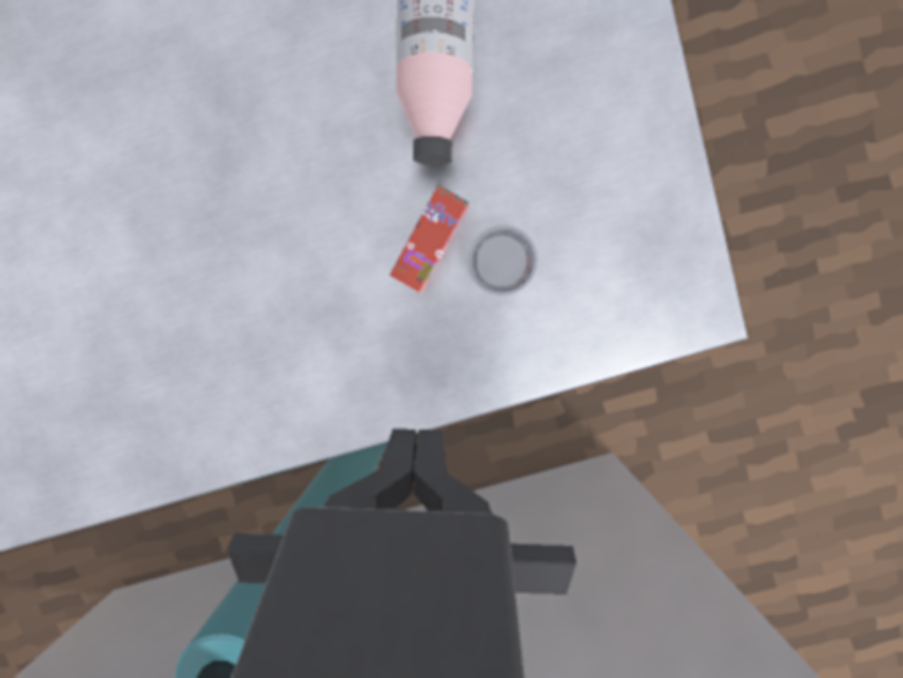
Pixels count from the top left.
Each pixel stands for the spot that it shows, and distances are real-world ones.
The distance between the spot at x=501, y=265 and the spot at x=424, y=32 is 172 millimetres.
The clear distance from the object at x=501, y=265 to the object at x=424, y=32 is 57 millimetres.
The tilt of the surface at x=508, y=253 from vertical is 90°.
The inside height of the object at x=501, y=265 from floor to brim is 9 millimetres.
